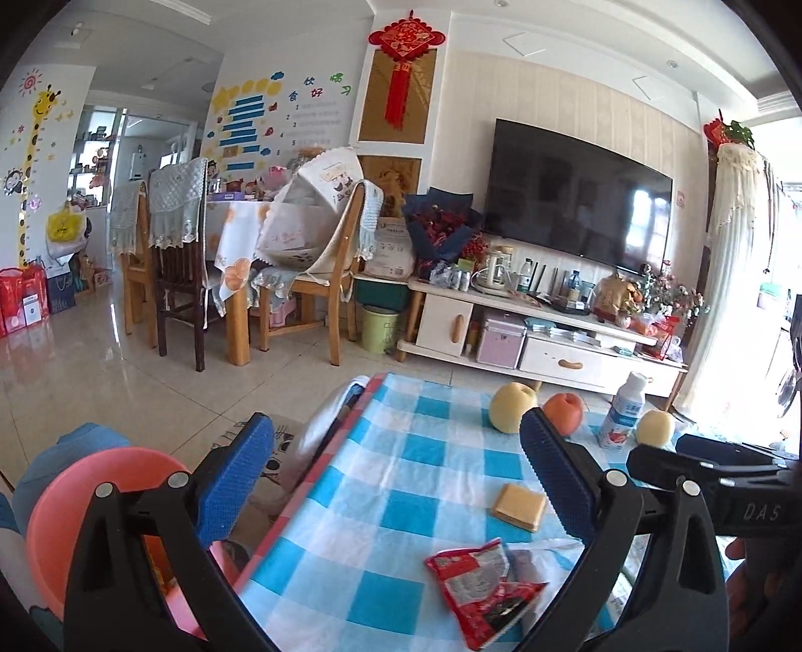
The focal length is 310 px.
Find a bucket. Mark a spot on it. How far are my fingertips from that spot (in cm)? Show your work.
Where the fingertips would meet: pixel (395, 407), depth ≈ 13.1 cm
Bucket: pixel (380, 322), depth ≈ 168.9 cm
Forward = object depth − fingertip depth = 168.9 − 13.1 = 155.8 cm
Right of the fingertips ≈ -8.7 cm
Down from the fingertips ≈ -6.2 cm
Distance = √(forward² + right² + down²) = √(155.8² + (-8.7)² + (-6.2)²) = 156.2 cm
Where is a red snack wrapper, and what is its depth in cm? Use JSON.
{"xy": [469, 585], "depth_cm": 19.4}
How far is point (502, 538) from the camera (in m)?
0.257
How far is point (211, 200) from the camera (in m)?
1.116
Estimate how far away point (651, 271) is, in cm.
139.1
